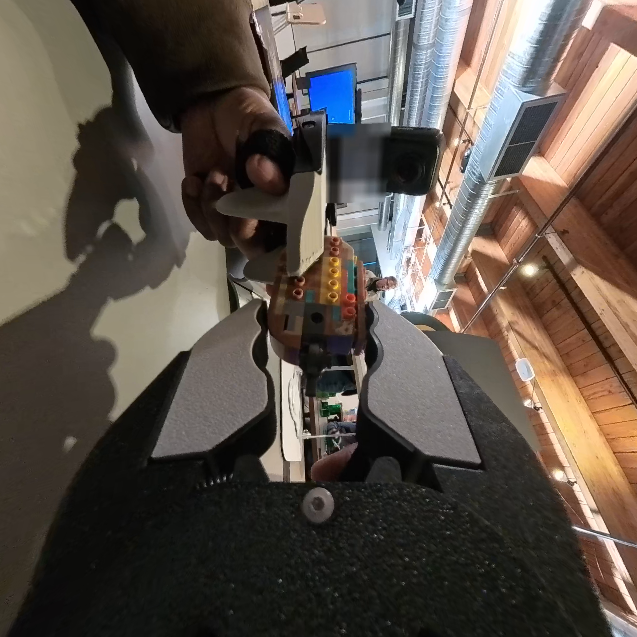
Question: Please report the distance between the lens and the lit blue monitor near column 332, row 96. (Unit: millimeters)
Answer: 4658 millimeters.

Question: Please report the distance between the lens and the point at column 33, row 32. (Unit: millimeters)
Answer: 132 millimeters.

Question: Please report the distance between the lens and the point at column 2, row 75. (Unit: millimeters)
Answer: 116 millimeters.

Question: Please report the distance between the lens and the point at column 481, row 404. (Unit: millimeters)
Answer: 76 millimeters.

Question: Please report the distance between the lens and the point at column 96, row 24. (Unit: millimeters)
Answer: 179 millimeters.

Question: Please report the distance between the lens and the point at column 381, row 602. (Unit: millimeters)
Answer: 40 millimeters.

